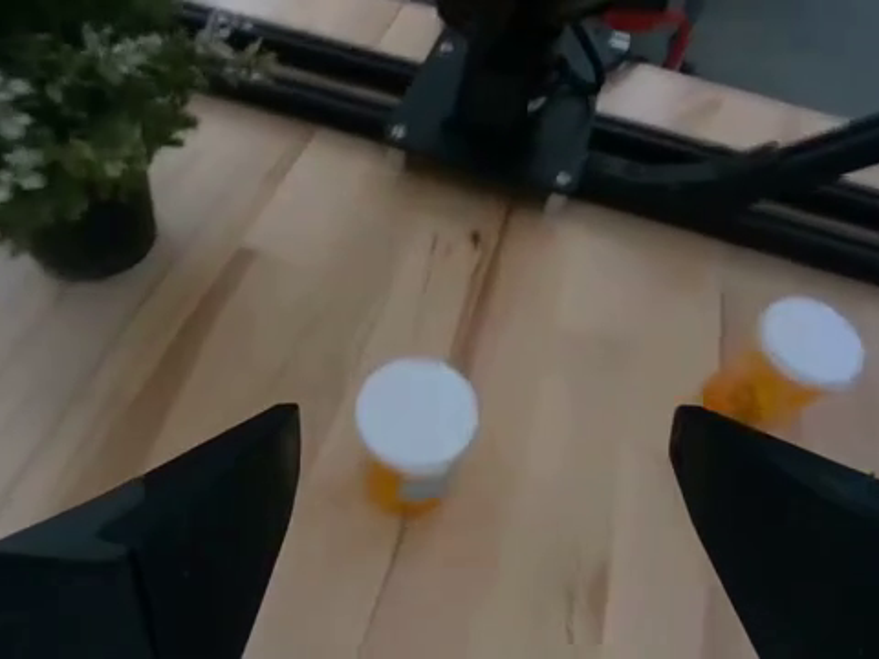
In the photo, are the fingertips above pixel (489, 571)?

yes

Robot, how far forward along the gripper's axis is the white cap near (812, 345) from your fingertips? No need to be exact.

14 centimeters

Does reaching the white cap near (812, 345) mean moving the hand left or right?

right

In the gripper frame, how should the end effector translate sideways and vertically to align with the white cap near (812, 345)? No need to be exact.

right: 15 centimeters, down: 4 centimeters

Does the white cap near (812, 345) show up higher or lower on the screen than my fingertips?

higher

